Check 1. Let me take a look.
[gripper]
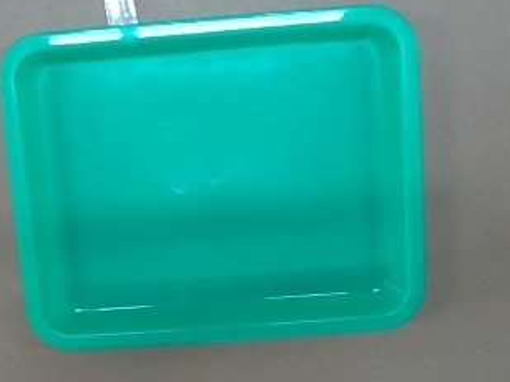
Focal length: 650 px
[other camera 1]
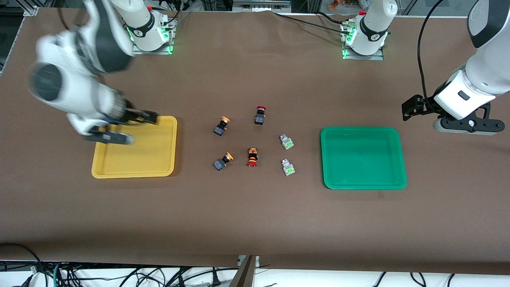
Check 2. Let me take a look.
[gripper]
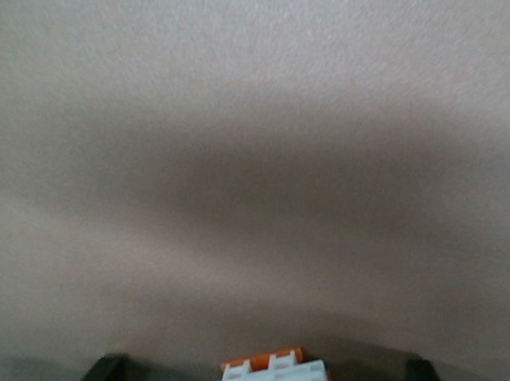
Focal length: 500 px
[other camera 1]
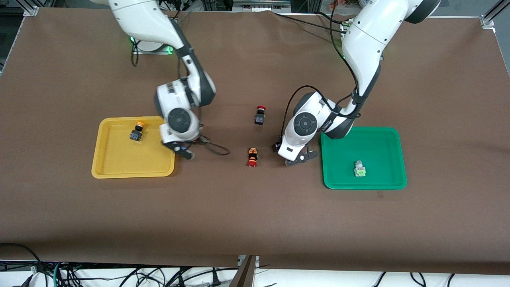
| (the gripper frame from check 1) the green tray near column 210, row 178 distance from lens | 0.545 m. |
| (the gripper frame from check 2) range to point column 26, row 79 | 0.130 m. |
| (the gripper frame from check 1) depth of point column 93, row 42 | 0.494 m. |
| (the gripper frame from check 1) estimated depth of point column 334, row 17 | 0.509 m. |
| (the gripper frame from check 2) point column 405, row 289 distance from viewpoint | 0.137 m. |
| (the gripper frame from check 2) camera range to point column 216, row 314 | 0.144 m. |
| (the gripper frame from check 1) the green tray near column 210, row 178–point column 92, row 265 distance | 0.127 m. |
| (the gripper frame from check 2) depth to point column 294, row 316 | 0.142 m. |
